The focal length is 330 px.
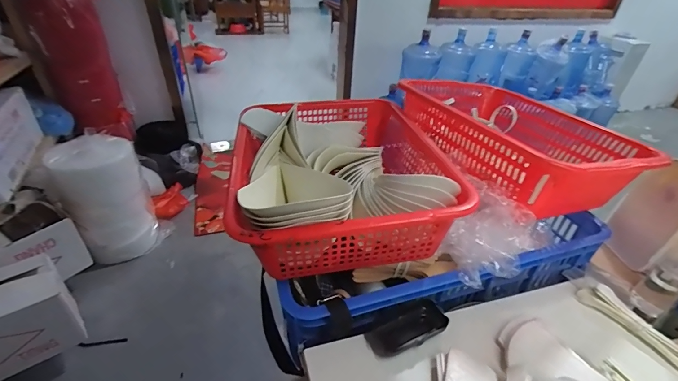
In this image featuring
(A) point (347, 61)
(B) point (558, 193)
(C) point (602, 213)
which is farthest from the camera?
(A) point (347, 61)

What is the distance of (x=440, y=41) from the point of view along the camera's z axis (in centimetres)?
195.3

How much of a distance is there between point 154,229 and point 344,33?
174.4cm

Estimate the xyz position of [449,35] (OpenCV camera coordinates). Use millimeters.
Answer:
(655, -924, 1956)

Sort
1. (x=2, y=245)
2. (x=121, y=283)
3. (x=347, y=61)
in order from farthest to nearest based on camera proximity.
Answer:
(x=347, y=61) → (x=121, y=283) → (x=2, y=245)

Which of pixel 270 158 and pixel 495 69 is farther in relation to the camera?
pixel 495 69

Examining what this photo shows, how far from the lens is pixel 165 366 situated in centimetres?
110.5

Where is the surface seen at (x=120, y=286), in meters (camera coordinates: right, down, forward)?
(-0.912, 0.400, 1.376)

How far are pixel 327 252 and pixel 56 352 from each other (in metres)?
1.10

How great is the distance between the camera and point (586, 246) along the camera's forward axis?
0.58m

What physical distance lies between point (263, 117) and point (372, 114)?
0.23m

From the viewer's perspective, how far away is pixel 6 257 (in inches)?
39.95

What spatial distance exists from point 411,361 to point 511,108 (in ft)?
2.09

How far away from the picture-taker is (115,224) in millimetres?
1350

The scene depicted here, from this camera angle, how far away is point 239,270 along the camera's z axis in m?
1.55

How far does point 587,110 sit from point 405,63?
1.40 metres

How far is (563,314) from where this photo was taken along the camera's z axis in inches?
20.61

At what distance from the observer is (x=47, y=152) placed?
3.924 ft

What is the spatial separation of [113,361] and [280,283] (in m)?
1.00

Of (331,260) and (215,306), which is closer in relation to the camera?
(331,260)

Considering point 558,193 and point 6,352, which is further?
point 6,352

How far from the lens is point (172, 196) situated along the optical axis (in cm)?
172.6

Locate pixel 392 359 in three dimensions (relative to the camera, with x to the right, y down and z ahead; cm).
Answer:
(7.2, 22.8, 44.4)
